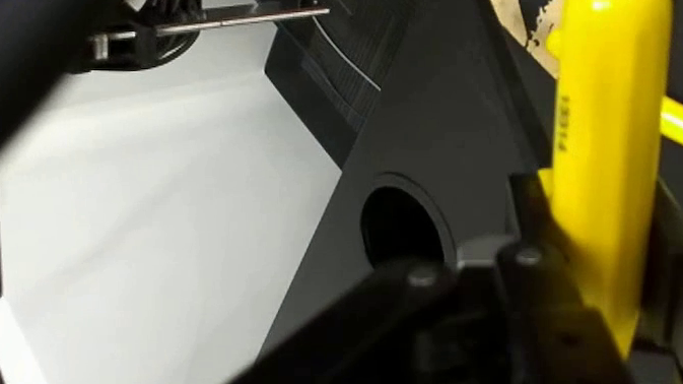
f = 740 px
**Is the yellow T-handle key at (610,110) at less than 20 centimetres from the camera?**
Yes.

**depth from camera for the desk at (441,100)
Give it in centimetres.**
39.3 centimetres.

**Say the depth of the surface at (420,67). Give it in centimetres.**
40.0 centimetres.

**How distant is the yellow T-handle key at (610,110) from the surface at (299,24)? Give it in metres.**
1.708 metres.

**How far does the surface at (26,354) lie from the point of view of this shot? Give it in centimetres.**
122.5 centimetres.

